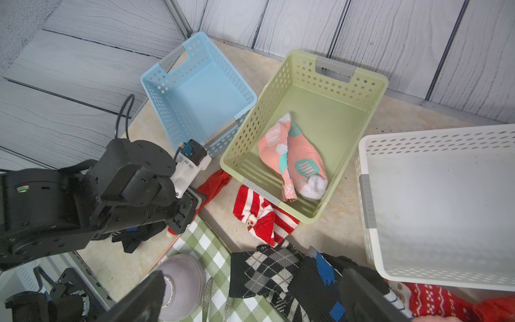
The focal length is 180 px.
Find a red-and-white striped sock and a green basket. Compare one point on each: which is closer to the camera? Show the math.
Red-and-white striped sock: pixel (261, 217), depth ≈ 35.1 cm
Green basket: pixel (267, 111), depth ≈ 41.8 cm
Compare the depths: 35.1 < 41.8
Closer to the camera: red-and-white striped sock
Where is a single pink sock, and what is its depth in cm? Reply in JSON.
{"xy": [295, 156], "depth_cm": 37.7}
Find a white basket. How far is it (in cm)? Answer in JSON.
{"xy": [367, 195], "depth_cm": 28.2}
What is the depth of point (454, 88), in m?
0.353
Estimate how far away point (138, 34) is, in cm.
52.4
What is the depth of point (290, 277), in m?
0.313
